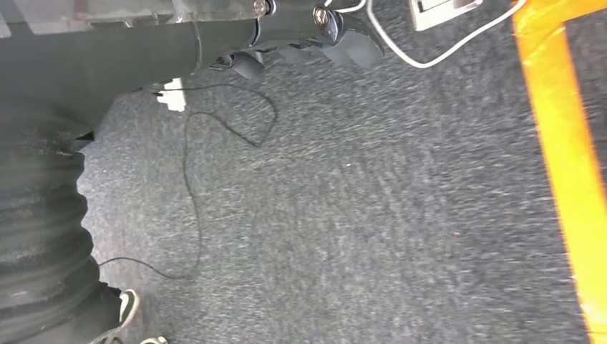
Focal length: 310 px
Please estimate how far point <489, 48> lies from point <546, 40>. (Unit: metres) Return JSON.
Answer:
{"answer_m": 0.077}
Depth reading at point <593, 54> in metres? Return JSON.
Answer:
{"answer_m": 0.461}
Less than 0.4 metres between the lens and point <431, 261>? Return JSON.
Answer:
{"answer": false}
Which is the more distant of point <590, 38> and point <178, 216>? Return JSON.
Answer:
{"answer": "point <178, 216>"}
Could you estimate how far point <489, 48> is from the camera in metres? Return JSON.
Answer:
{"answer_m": 0.529}
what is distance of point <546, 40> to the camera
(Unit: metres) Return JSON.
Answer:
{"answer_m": 0.488}
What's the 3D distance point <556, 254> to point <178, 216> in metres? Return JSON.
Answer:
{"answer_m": 0.943}
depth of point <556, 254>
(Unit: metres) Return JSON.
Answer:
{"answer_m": 0.494}
